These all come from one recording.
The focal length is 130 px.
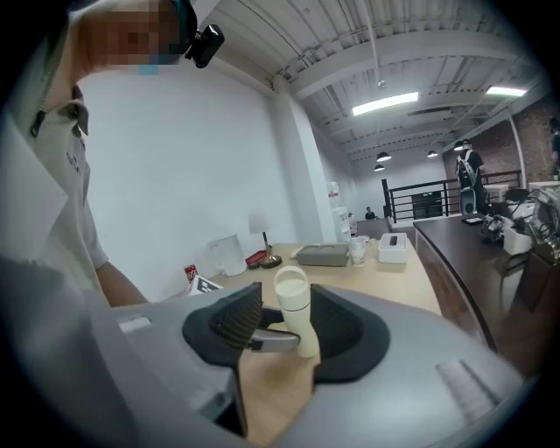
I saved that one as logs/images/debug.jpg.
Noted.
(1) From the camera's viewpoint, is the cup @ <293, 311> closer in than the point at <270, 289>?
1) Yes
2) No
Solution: 1
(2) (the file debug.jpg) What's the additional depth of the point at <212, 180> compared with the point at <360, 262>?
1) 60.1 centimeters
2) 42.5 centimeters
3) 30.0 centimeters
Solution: 3
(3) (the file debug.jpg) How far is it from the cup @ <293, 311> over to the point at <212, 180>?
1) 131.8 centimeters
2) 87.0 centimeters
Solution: 2
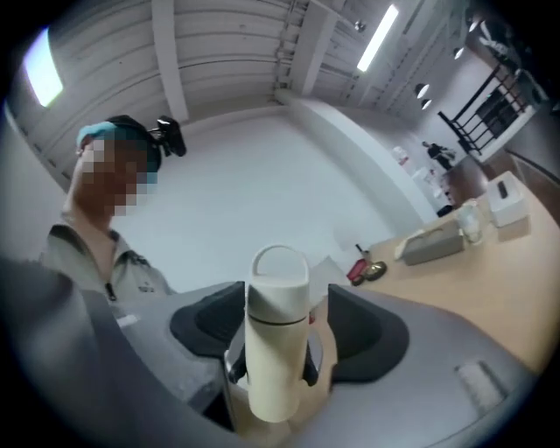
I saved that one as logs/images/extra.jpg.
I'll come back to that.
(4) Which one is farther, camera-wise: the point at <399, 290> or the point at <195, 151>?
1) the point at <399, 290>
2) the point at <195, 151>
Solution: 2
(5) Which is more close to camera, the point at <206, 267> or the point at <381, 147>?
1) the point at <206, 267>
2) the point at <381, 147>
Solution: 1
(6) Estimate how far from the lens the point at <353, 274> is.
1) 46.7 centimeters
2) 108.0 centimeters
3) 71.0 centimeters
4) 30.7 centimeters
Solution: 3
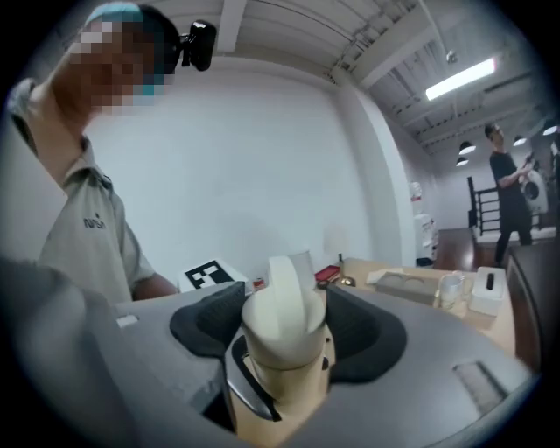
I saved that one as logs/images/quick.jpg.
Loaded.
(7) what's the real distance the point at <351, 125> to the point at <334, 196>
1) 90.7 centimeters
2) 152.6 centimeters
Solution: 1
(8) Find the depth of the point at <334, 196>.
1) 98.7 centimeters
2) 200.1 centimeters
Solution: 1
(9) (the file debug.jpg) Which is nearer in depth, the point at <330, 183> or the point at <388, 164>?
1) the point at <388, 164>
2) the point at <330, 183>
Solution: 2
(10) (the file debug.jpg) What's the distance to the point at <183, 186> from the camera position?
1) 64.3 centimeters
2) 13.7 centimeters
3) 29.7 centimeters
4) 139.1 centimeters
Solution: 1
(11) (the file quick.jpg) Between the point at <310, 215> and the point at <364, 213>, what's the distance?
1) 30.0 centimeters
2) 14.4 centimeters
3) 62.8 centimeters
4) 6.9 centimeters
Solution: 3
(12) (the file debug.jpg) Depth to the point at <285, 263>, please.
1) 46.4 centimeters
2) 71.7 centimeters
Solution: 2
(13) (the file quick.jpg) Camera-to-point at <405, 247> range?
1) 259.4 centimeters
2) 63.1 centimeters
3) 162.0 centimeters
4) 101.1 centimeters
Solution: 4
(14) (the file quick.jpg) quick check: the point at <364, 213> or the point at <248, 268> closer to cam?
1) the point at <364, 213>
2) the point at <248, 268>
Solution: 2
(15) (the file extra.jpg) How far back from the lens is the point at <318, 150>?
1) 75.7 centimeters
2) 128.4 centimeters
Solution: 2
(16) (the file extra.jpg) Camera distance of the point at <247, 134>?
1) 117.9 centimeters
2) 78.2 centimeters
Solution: 1
